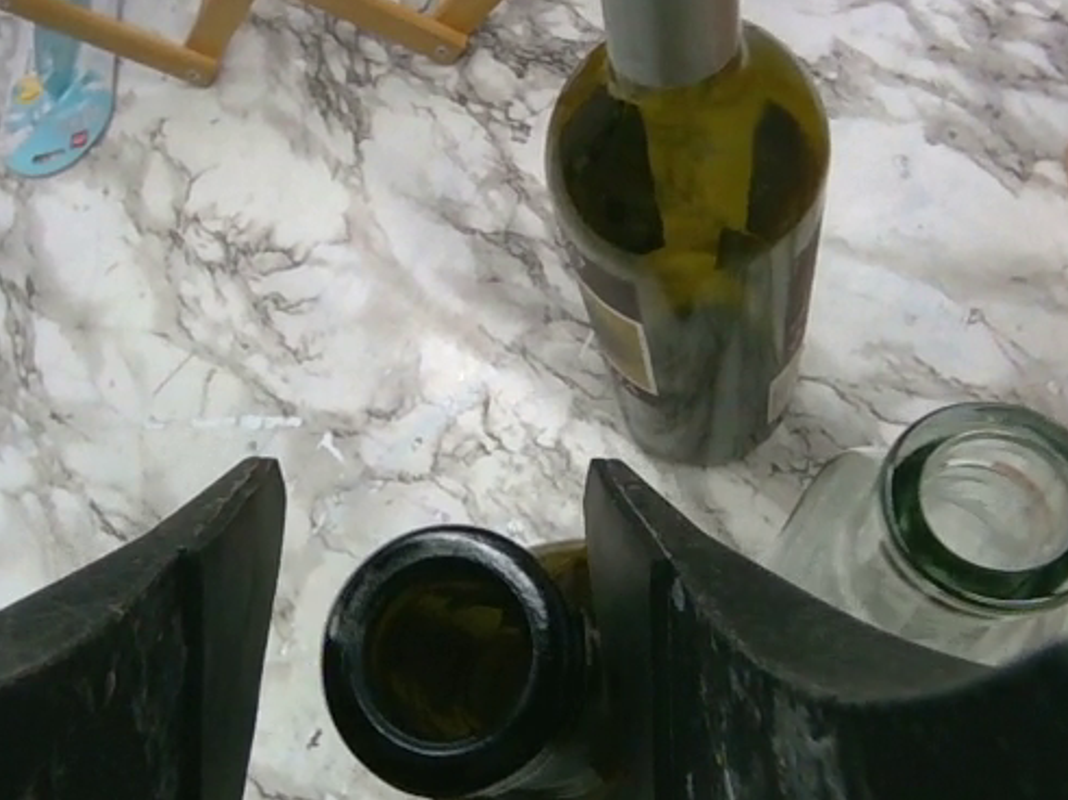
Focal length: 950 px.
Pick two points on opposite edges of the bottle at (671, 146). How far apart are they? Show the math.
Physical size ≈ 7.0 cm
Edge pixels: (547, 146), (827, 146)
Size in the image = 827 - 547 = 280 px
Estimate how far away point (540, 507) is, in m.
0.408
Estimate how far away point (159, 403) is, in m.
0.479
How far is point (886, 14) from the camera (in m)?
0.461
